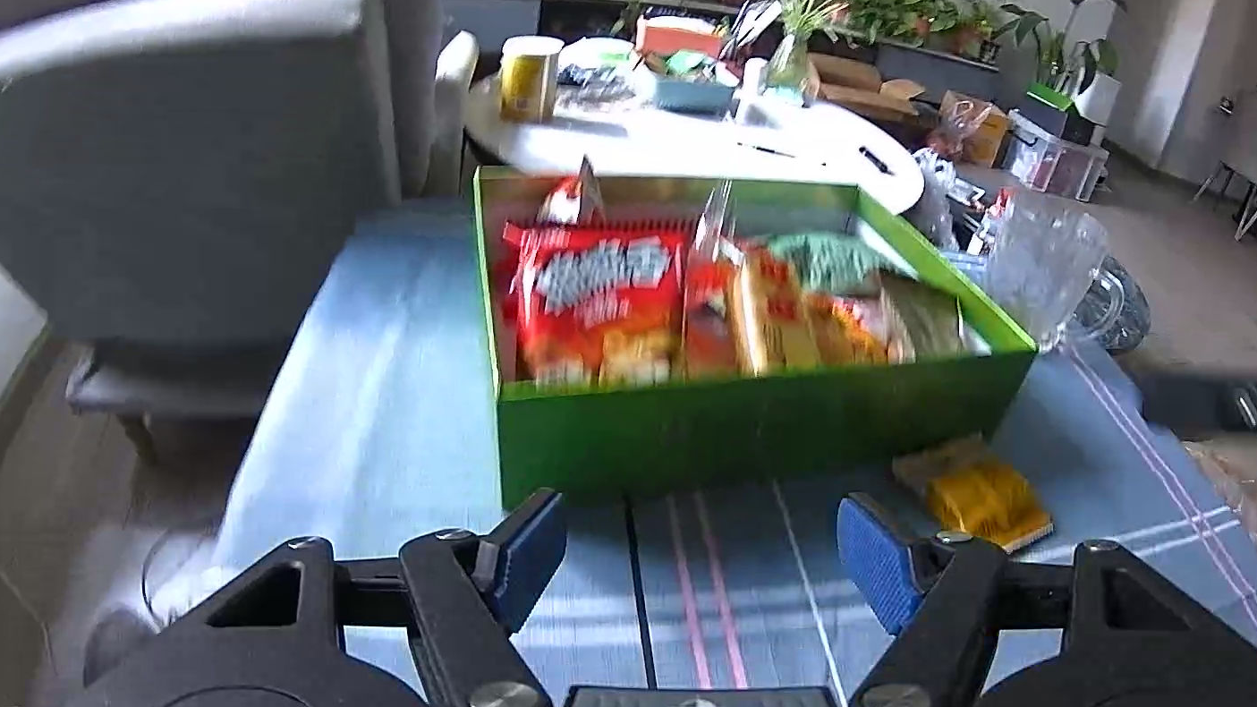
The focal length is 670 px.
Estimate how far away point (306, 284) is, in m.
0.627
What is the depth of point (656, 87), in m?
1.031
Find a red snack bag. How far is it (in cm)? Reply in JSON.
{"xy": [600, 295], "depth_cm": 28.9}
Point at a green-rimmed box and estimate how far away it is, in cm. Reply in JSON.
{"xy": [600, 441], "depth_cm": 26.3}
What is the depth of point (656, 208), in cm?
43.0
